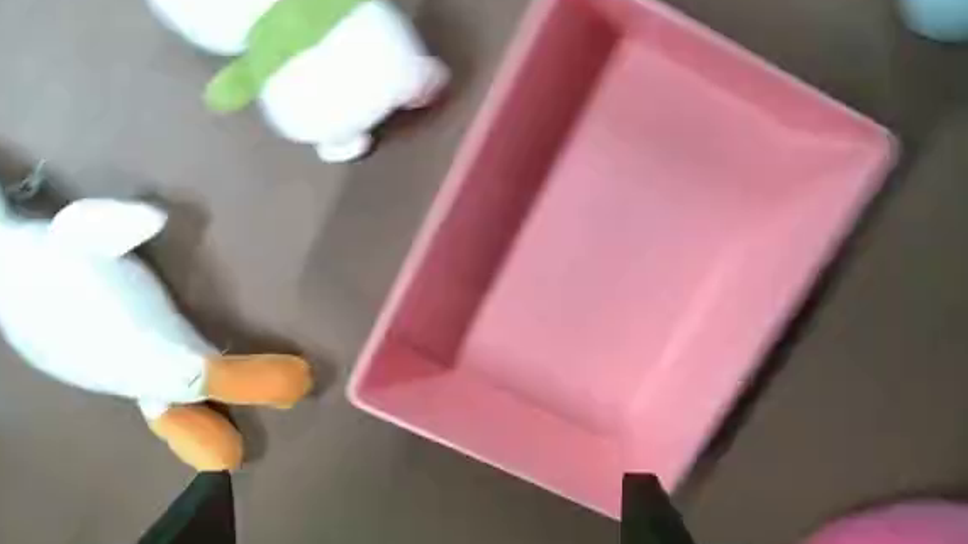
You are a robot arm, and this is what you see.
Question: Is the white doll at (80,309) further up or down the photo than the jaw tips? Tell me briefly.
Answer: In the photo, the white doll at (80,309) appears further up.

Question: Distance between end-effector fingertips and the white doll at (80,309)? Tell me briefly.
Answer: Measured from the fingertips, the white doll at (80,309) is 0.412 m away.

